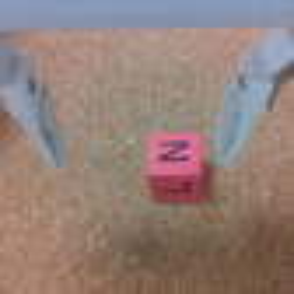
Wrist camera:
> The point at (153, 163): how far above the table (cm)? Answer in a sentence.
Relative to the table, the height of the point at (153, 163) is 3.5 centimetres.
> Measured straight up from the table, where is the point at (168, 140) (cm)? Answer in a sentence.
Relative to the table, the height of the point at (168, 140) is 3.5 centimetres.
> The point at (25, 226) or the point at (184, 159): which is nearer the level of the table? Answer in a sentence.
Of the point at (25, 226) and the point at (184, 159), the point at (25, 226) is lower.
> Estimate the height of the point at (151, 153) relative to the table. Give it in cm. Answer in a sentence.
Relative to the table, the height of the point at (151, 153) is 3.5 centimetres.
